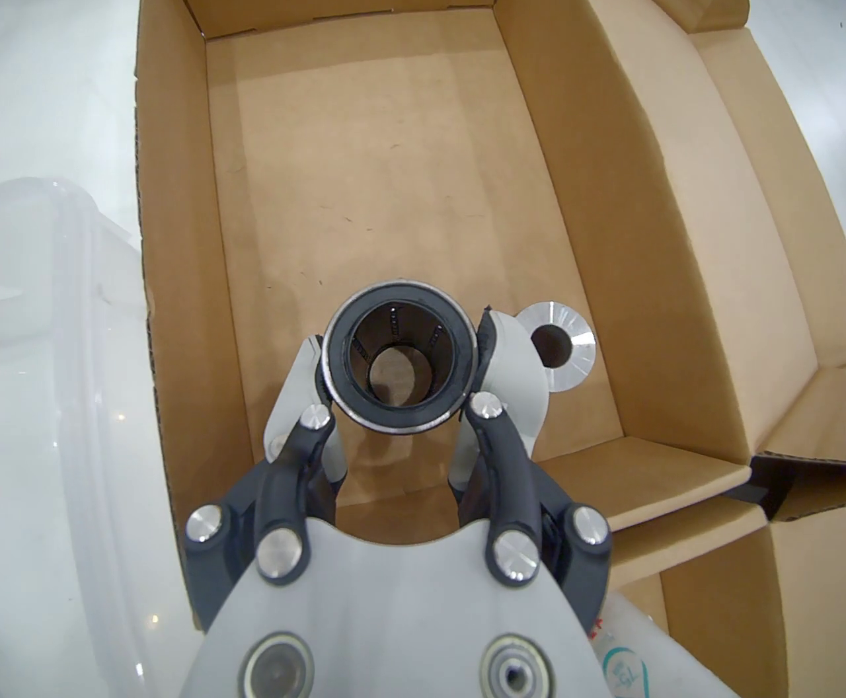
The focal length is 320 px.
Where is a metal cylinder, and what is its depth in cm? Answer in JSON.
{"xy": [398, 359], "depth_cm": 17.3}
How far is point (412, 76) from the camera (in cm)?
19.8
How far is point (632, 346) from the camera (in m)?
0.16
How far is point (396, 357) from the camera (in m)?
0.17
